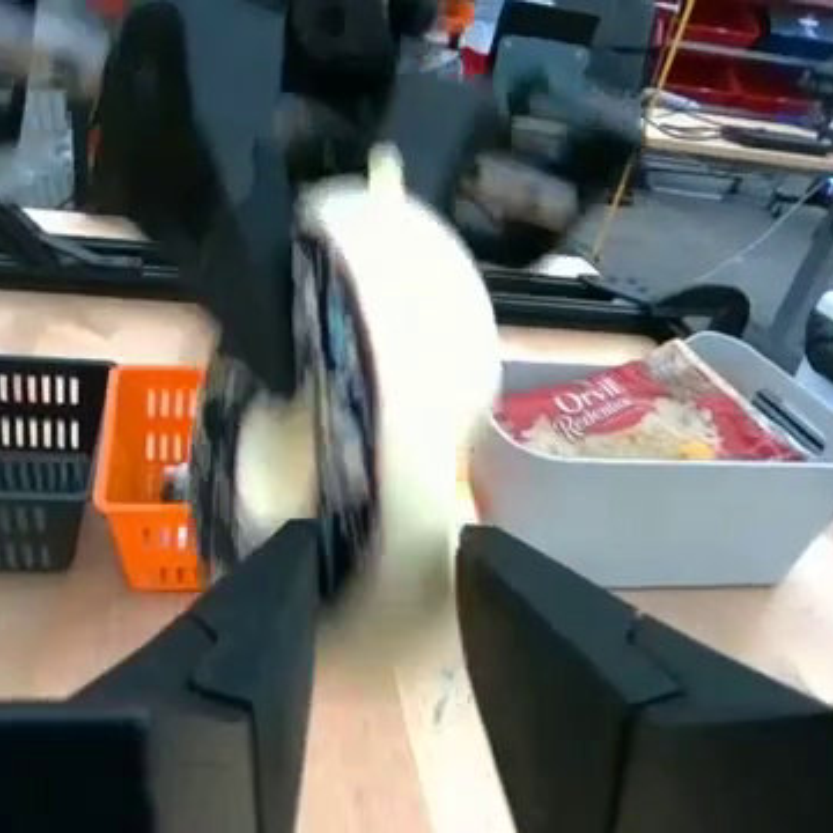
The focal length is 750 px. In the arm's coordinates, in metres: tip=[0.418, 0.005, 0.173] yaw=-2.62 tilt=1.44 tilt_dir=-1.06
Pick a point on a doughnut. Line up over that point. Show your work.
Doughnut: at (366, 394)
Spot straight below the gripper: (383, 546)
Error right in the image ≈ -0.005 m
Error up in the image ≈ 0.007 m
Image right, in the arm's axes = (cos(yaw), sin(yaw)) = (cos(-2.62), sin(-2.62)) = (-0.867, -0.498)
Image up, in the arm's axes = (-sin(yaw), cos(yaw)) = (0.498, -0.867)
Move = error right * image right + error up * image up = -0.005 * (-0.867, -0.498) + 0.007 * (0.498, -0.867) = (0.008, -0.004) m
Goal = tip + move = (0.418, 0.005) + (0.008, -0.004) = (0.426, 0.001) m
Distance to move = sqrt(0.008^2 + (-0.004)^2) = 0.009 m
Lined up to begin with (within 0.02 m)? 0.009 < 0.02, so yes
